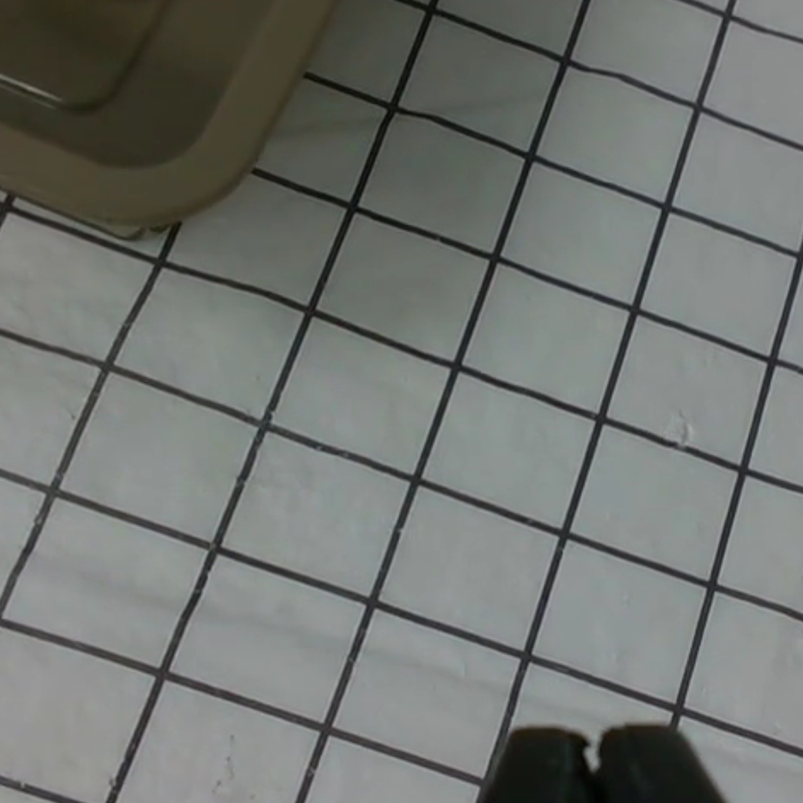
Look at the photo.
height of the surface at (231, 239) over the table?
0.0 cm.

